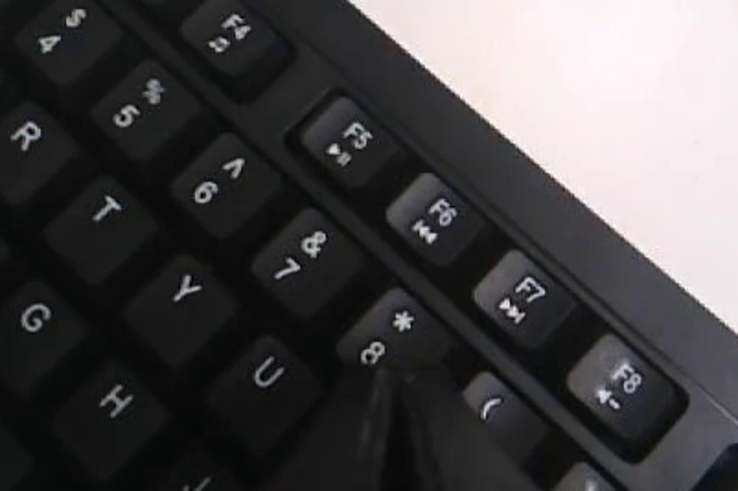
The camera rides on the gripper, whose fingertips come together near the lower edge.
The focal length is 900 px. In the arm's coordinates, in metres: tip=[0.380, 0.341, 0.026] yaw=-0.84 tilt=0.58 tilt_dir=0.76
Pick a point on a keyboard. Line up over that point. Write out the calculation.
Keyboard: pixel (126, 186)
Going straight down, the gripper lands at: (389, 472)
Offset right in the picture ≈ -0.044 m
Offset up in the picture ≈ 0.045 m
Picture right, in the arm's axes = (cos(yaw), sin(yaw)) = (cos(-0.84), sin(-0.84)) = (0.667, -0.745)
Picture up, in the arm's axes = (-sin(yaw), cos(yaw)) = (0.745, 0.667)
Move = offset right × picture right + offset up × picture up = -0.044 × (0.667, -0.745) + 0.045 × (0.745, 0.667) = (0.004, 0.063) m
New position = tip + move = (0.380, 0.341) + (0.004, 0.063) = (0.384, 0.404) m
Distance to move = √(0.004² + 0.063²) = 0.063 m
Lined up already (within 0.02 m)? 0.063 ≥ 0.02, so no
